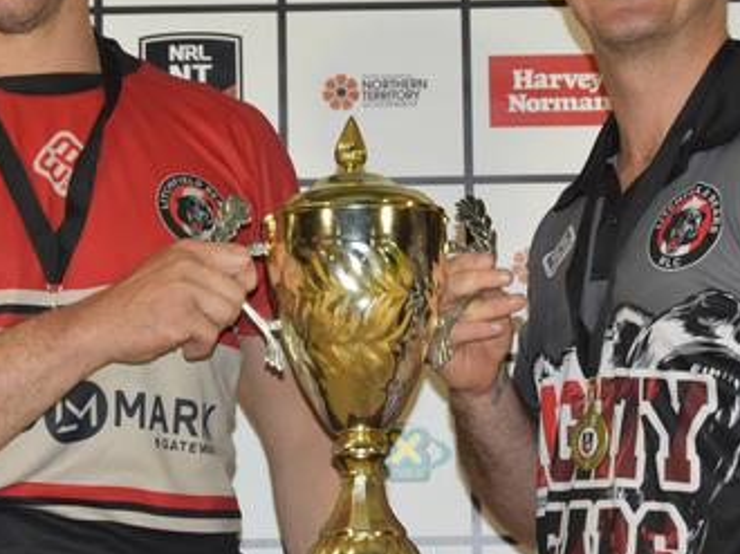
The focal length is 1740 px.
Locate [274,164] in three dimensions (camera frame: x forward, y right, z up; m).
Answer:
(2.15, -0.12, 0.14)

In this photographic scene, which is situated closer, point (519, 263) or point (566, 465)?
point (566, 465)

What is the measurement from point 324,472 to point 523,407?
263 millimetres

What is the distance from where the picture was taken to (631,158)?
6.95ft

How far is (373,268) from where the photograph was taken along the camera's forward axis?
1825mm

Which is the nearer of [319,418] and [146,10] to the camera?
[319,418]

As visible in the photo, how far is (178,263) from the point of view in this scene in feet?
5.79

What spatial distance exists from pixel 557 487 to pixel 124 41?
1297 mm

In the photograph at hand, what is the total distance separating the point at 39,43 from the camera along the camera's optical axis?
207cm

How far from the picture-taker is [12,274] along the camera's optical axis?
6.24 feet

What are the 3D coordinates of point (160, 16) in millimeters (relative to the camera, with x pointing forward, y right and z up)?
(2907, -351, 436)

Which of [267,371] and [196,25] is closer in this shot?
[267,371]

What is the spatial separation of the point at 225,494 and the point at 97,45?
1.90 ft

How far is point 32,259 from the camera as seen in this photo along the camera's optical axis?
1.92m

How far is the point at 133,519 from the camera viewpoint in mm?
1887

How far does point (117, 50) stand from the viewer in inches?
85.1

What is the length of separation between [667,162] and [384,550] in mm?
540

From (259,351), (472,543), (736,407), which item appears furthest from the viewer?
(472,543)

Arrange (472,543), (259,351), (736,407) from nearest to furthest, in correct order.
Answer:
(736,407) → (259,351) → (472,543)

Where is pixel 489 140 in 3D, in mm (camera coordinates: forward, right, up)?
(2896, 200, 228)

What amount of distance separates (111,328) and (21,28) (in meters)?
0.47

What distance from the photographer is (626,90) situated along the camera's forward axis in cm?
211

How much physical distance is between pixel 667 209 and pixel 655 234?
3 cm
